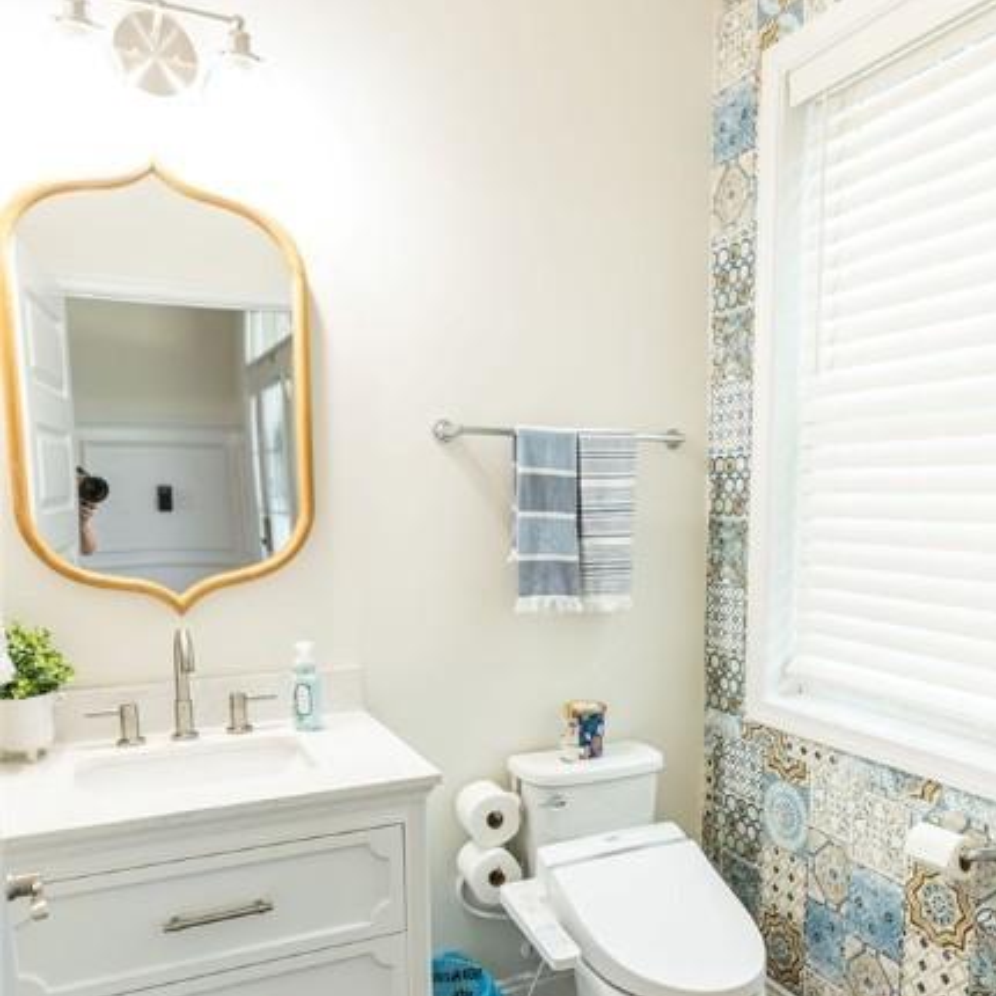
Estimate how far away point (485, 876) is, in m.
2.160
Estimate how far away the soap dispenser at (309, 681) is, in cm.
193.4
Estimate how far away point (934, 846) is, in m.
1.704
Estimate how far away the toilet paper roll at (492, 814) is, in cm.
216.8
